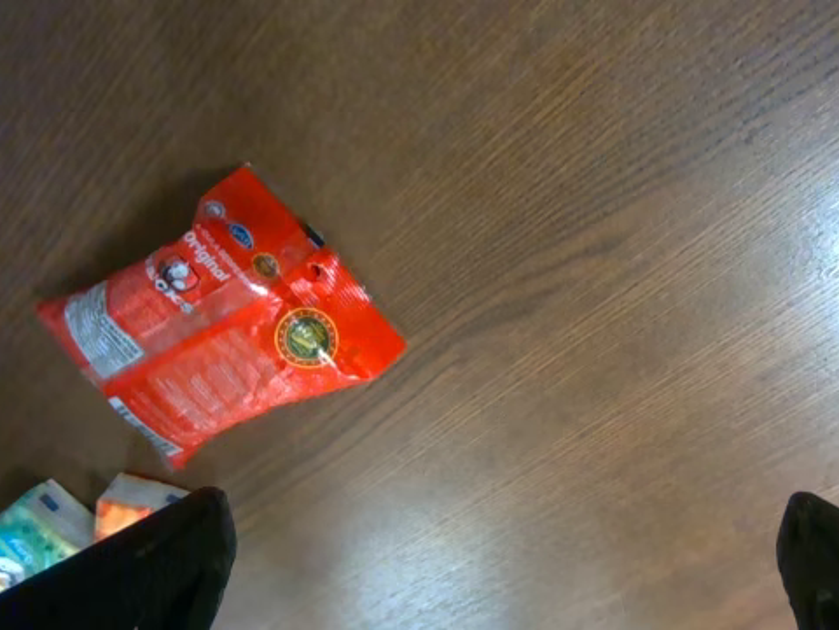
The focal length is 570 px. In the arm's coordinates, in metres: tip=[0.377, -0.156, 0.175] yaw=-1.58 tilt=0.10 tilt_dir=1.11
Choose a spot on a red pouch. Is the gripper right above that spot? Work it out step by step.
Red pouch: pixel (235, 326)
Spot straight below the gripper: (540, 240)
Gap right in the picture ≈ -0.134 m
Gap up in the picture ≈ -0.033 m
Picture right, in the arm's axes = (cos(yaw), sin(yaw)) = (cos(-1.58), sin(-1.58)) = (-0.009, -1.000)
Picture up, in the arm's axes = (-sin(yaw), cos(yaw)) = (1.000, -0.009)
Move = gap right * picture right + gap up * picture up = -0.134 * (-0.009, -1.000) + (-0.033) * (1.000, -0.009) = (-0.032, 0.134) m
Target = tip + move = (0.377, -0.156) + (-0.032, 0.134) = (0.345, -0.022) m
Distance to move = sqrt((-0.032)^2 + 0.134^2) = 0.138 m
Lined up (within 0.02 m)? 0.138 >= 0.02, so no
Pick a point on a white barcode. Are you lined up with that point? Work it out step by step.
White barcode: pixel (165, 445)
Spot straight below the gripper: (540, 240)
Gap right in the picture ≈ -0.190 m
Gap up in the picture ≈ -0.106 m
Picture right, in the arm's axes = (cos(yaw), sin(yaw)) = (cos(-1.58), sin(-1.58)) = (-0.009, -1.000)
Picture up, in the arm's axes = (-sin(yaw), cos(yaw)) = (1.000, -0.009)
Move = gap right * picture right + gap up * picture up = -0.190 * (-0.009, -1.000) + (-0.106) * (1.000, -0.009) = (-0.104, 0.191) m
Target = tip + move = (0.377, -0.156) + (-0.104, 0.191) = (0.273, 0.035) m
Distance to move = sqrt((-0.104)^2 + 0.191^2) = 0.217 m
Lined up (within 0.02 m)? 0.217 >= 0.02, so no
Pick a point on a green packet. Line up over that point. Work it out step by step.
Green packet: pixel (41, 531)
Spot straight below the gripper: (540, 240)
Gap right in the picture ≈ -0.292 m
Gap up in the picture ≈ -0.180 m
Picture right, in the arm's axes = (cos(yaw), sin(yaw)) = (cos(-1.58), sin(-1.58)) = (-0.009, -1.000)
Picture up, in the arm's axes = (-sin(yaw), cos(yaw)) = (1.000, -0.009)
Move = gap right * picture right + gap up * picture up = -0.292 * (-0.009, -1.000) + (-0.180) * (1.000, -0.009) = (-0.177, 0.294) m
Target = tip + move = (0.377, -0.156) + (-0.177, 0.294) = (0.200, 0.138) m
Distance to move = sqrt((-0.177)^2 + 0.294^2) = 0.343 m
Already lined up (within 0.02 m)? 0.343 >= 0.02, so no
